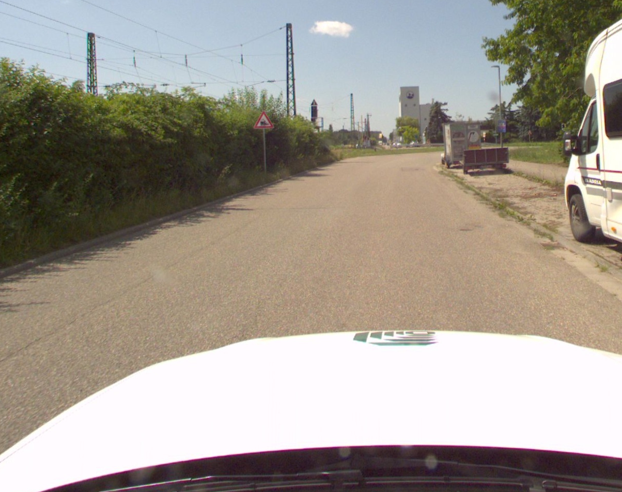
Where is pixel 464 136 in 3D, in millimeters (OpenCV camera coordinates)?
(8115, -5600, 25020)

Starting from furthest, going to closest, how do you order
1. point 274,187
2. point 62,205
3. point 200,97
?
point 274,187
point 200,97
point 62,205

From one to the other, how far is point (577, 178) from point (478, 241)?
5.56 feet

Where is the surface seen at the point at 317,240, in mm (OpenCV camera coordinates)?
(146, -118, 7961)

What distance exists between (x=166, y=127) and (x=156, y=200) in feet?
5.99

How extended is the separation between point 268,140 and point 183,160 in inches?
401

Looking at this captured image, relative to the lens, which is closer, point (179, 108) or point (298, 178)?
point (179, 108)

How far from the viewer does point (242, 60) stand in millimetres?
38230

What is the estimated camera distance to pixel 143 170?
1157 centimetres

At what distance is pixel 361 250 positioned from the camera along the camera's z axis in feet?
23.1

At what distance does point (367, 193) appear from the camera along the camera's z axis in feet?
47.7

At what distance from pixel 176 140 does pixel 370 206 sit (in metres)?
5.44

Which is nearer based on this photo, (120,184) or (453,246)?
(453,246)

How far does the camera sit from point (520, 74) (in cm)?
1117

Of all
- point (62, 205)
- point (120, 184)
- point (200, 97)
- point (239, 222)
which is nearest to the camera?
point (62, 205)

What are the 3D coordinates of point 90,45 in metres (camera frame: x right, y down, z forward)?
(-17.11, -15.56, 40.04)

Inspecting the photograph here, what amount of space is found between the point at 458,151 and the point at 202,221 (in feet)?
60.0

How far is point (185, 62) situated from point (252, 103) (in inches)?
731

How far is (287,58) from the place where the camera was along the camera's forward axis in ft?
123

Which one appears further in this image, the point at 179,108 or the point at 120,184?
the point at 179,108

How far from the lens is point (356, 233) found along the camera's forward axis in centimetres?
843

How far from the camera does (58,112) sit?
29.2 ft

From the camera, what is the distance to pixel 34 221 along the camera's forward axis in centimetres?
780
